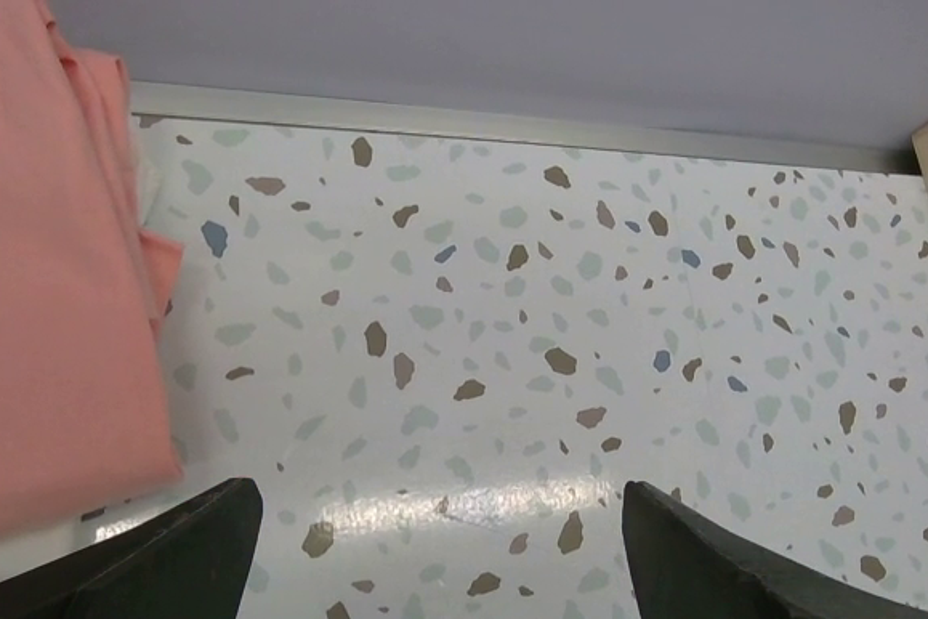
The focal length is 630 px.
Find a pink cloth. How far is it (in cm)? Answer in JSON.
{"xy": [58, 281], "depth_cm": 25.9}
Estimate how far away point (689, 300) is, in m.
0.42
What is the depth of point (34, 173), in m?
0.26
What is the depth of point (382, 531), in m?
0.33
